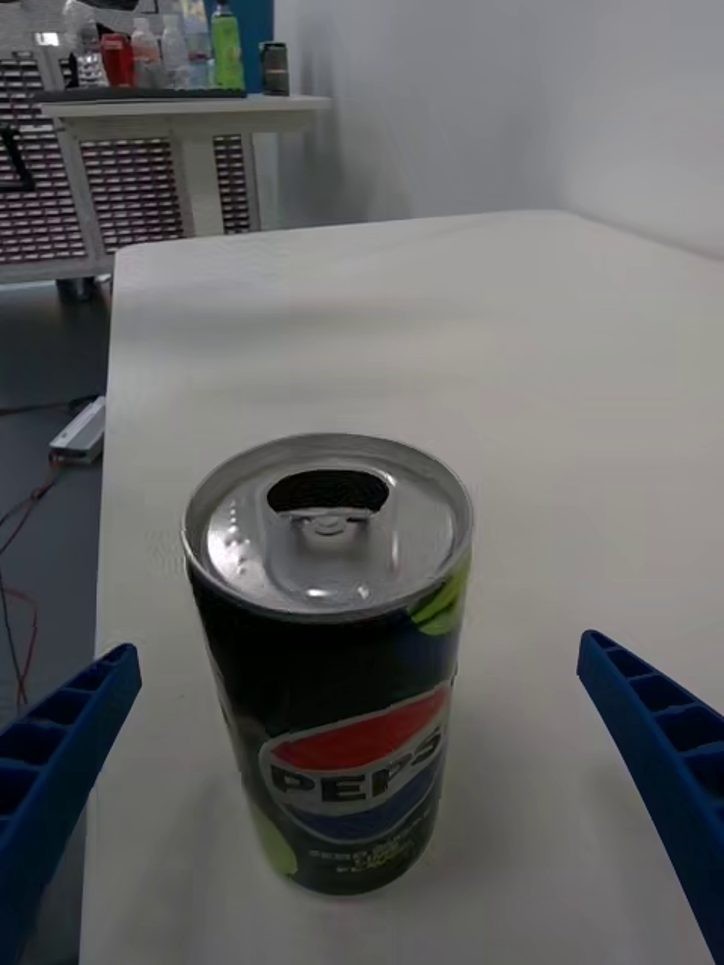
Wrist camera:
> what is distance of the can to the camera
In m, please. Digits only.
0.091
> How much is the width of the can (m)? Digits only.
0.047
